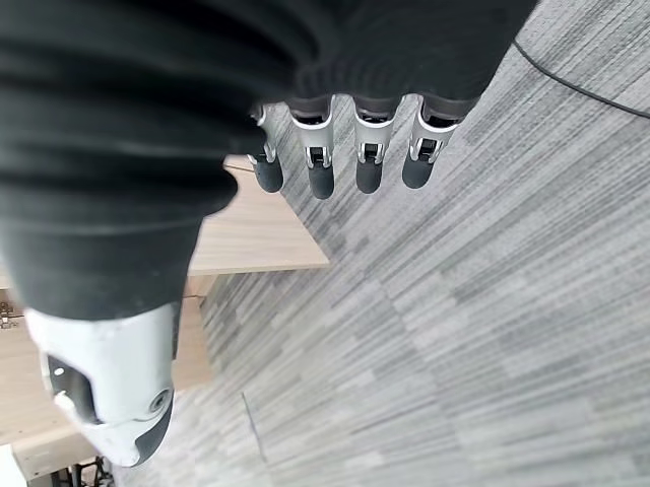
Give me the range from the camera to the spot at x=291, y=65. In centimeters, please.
5.3 centimeters.
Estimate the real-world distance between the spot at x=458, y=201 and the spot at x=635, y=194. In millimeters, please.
252 millimeters.
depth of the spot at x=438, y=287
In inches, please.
27.1 inches.
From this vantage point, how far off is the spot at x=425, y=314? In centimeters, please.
71.7 centimeters.
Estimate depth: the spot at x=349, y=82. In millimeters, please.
66 millimeters.
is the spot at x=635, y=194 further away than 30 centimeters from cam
Yes.
